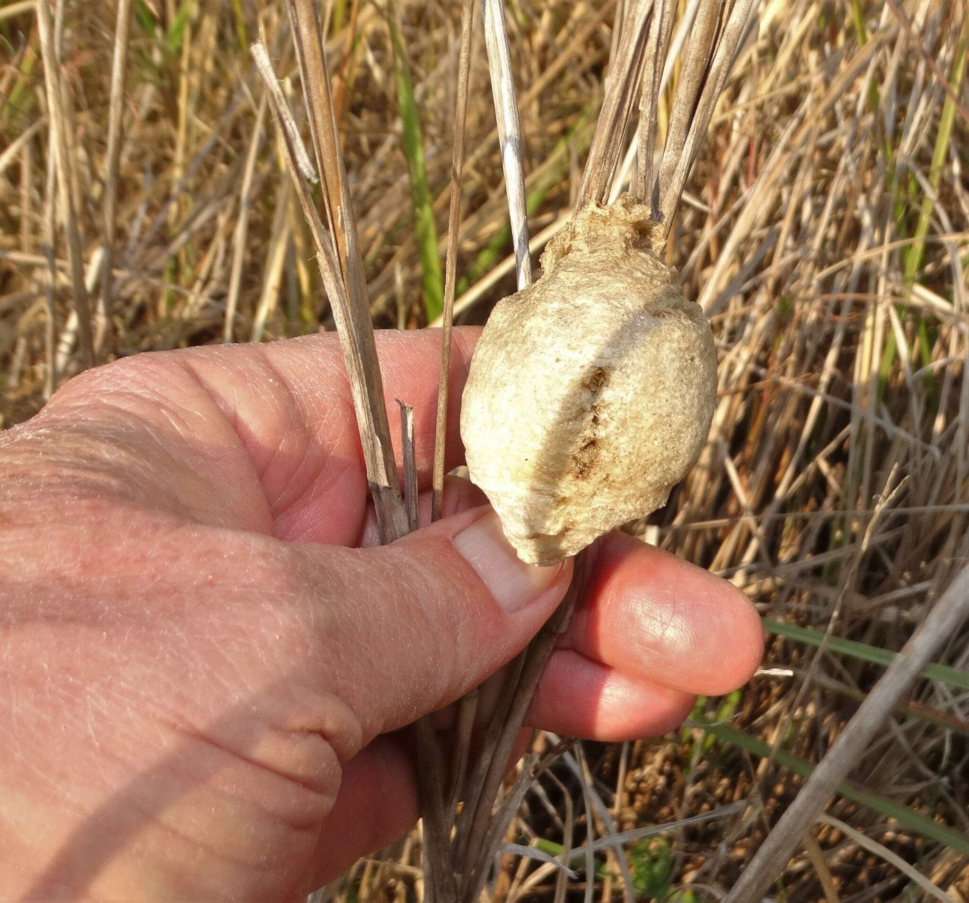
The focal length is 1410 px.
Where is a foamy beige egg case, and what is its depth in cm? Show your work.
Pixel: (589, 388)
Edges: (540, 562), (638, 205)
Apparent size = √((638 − 540)² + (562 − 205)²) = 370 px
True size ≈ 6.2 cm
Distance = focal length × true size / apparent size = 1410 × 6.2 / 370 = 23.6 cm
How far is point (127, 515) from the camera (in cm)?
23.6
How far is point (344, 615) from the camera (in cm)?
23.8
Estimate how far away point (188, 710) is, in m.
0.219
